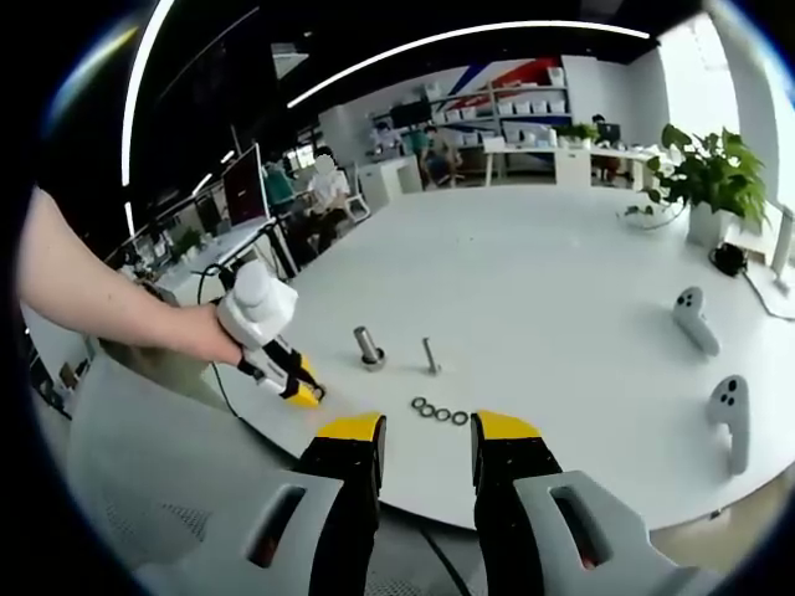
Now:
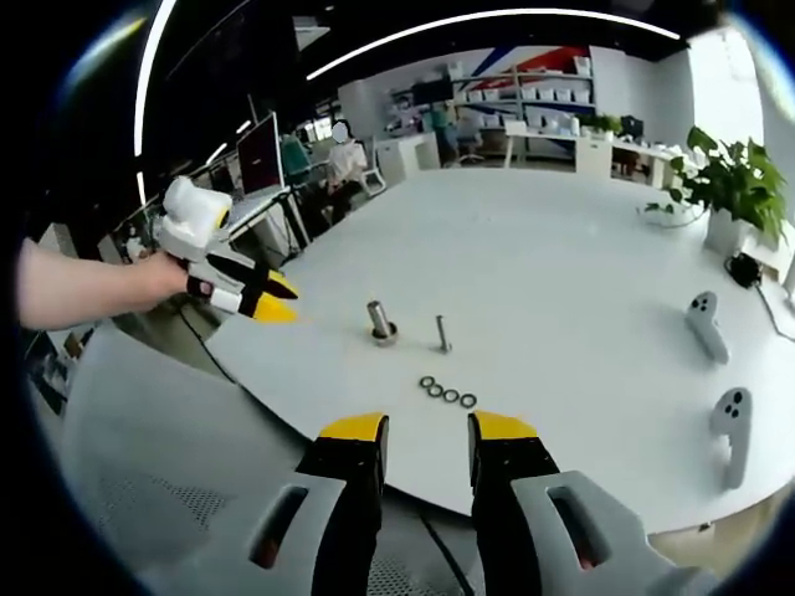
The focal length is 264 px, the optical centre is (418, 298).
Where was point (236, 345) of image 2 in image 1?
[230, 376]
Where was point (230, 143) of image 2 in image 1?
[215, 173]
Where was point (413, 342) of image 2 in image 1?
[401, 365]
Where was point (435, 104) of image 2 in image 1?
[414, 127]
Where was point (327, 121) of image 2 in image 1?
[309, 148]
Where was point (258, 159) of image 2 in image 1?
[243, 190]
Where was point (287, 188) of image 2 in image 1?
[273, 219]
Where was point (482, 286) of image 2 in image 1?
[467, 305]
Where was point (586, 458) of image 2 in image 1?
[583, 463]
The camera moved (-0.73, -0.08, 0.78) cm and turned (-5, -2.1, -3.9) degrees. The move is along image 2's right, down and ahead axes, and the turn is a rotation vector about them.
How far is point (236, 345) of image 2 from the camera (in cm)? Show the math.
Same point in image 1: (230, 376)
Lens distortion: too large to triangulate
Depth ≈ 42.9 cm
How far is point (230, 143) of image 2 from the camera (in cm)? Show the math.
Same point in image 1: (215, 173)
Lens distortion: too large to triangulate
Depth ≈ 355.7 cm
